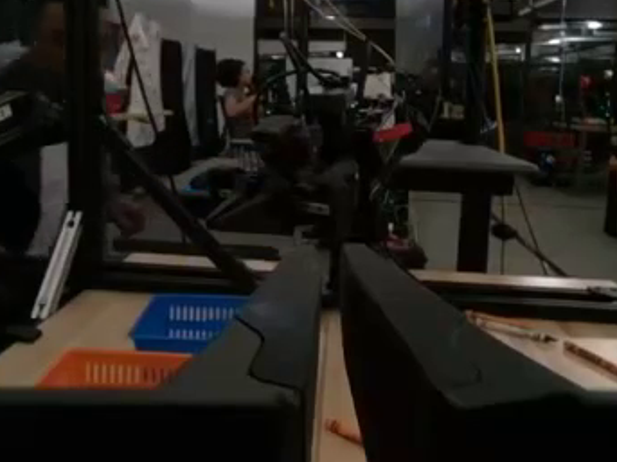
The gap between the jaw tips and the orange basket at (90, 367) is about 44 cm.
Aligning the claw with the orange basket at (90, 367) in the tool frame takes 16 cm to the left and 27 cm down.
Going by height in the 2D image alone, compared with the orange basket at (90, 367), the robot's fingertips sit higher.
